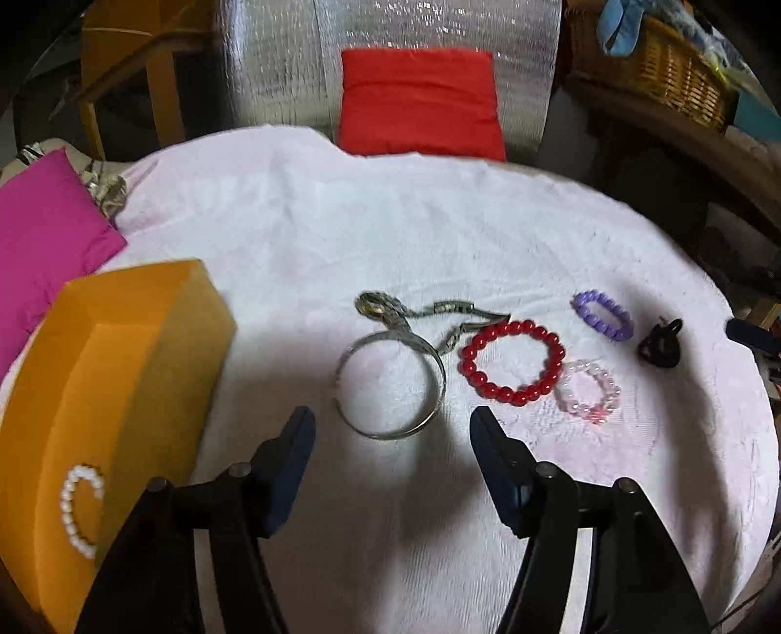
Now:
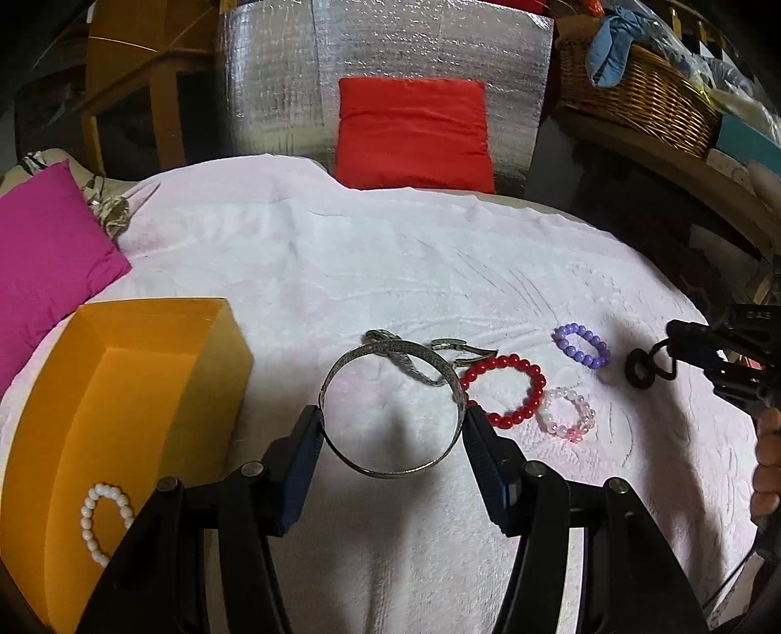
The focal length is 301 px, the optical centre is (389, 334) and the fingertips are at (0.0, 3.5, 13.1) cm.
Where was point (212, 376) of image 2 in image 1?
[184, 341]
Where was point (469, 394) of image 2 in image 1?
[476, 365]
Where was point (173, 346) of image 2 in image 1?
[154, 316]
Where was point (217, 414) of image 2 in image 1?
[190, 384]
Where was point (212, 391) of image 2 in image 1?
[184, 358]
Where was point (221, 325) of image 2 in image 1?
[195, 287]
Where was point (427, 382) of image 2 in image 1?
[428, 349]
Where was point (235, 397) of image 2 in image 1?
[212, 366]
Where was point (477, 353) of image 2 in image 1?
[486, 317]
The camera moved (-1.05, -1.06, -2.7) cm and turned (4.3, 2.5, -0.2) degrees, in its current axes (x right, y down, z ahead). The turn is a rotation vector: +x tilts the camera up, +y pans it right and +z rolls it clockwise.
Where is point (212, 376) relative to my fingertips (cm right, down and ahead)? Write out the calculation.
In image 1: (184, 341)
Lens distortion: too large to triangulate
Depth: about 15.2 cm
Right of the camera: about -10.3 cm
Down from the camera: about 2.4 cm
Offset = (right, down, depth) - fingertips = (-10.3, 2.4, 15.2) - (0.0, 3.5, 13.1) = (-10.3, -1.1, 2.1) cm
Between the fingers? no
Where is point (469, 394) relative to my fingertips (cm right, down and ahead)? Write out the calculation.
In image 1: (476, 365)
Lens distortion: small
Corrected for the turn = (476, 365) rotated by (-4.3, -2.5, 0.2) degrees = (463, 388)
Shift in x = 463 - 469 = -6 px, too small to triangulate
Depth: about 20.1 cm
Right of the camera: about 5.5 cm
Down from the camera: about 4.2 cm
Offset = (right, down, depth) - fingertips = (5.5, 4.2, 20.1) - (0.0, 3.5, 13.1) = (5.5, 0.7, 7.0) cm
Between the fingers? no
